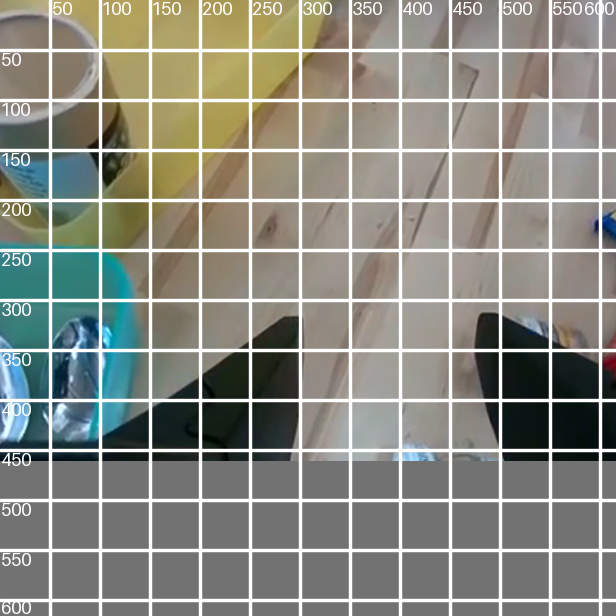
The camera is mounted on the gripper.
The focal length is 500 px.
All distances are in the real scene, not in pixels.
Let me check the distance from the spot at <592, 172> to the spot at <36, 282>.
roughly 358mm
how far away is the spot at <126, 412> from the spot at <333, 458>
roughly 106mm
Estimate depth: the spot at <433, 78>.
roughly 375mm
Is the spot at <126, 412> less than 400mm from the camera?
yes
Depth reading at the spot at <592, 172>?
roughly 350mm
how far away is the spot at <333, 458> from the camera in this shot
roughly 249mm
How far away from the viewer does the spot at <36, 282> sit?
roughly 243mm
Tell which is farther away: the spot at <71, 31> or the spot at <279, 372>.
the spot at <71, 31>
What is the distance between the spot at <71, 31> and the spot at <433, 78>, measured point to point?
roughly 253mm
